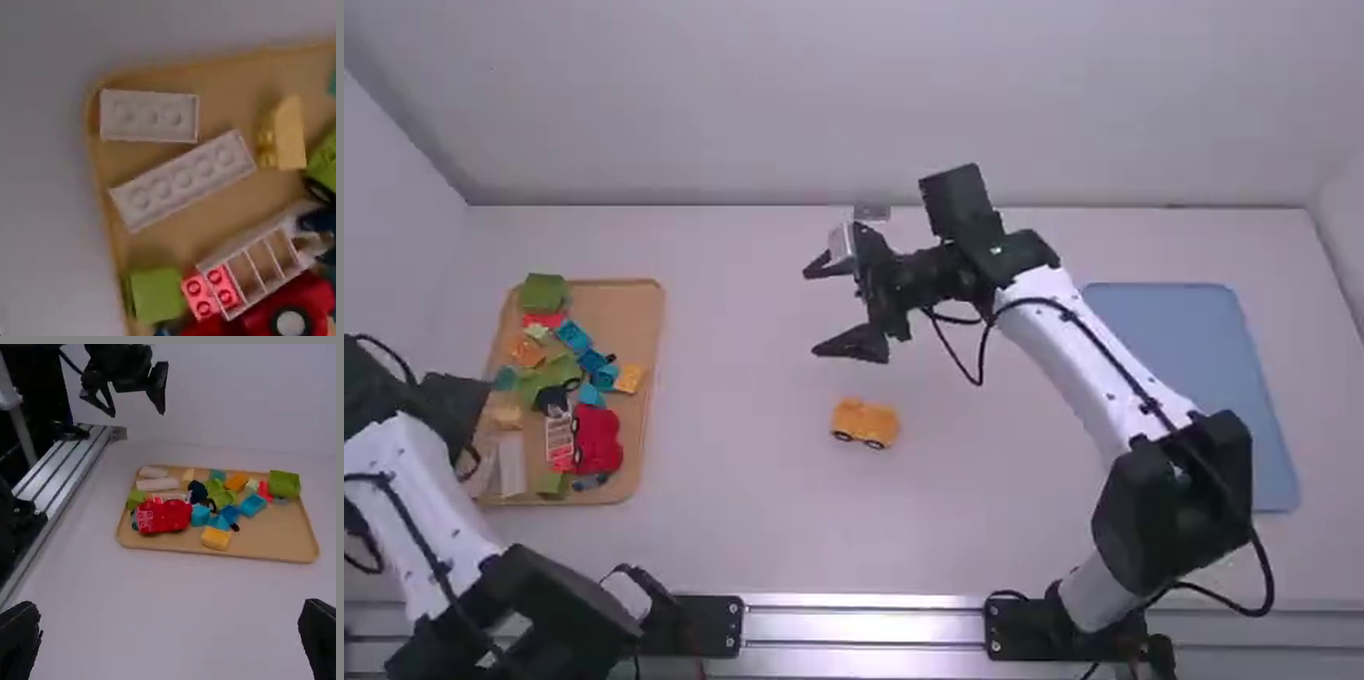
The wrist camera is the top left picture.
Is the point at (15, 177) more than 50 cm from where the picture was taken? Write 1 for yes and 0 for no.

0

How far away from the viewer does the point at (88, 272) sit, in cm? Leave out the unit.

27.9

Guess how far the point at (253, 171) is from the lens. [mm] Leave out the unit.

291

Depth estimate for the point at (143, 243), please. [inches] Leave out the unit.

10.8

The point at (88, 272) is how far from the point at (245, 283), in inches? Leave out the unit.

4.3

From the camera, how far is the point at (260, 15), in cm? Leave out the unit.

29.8

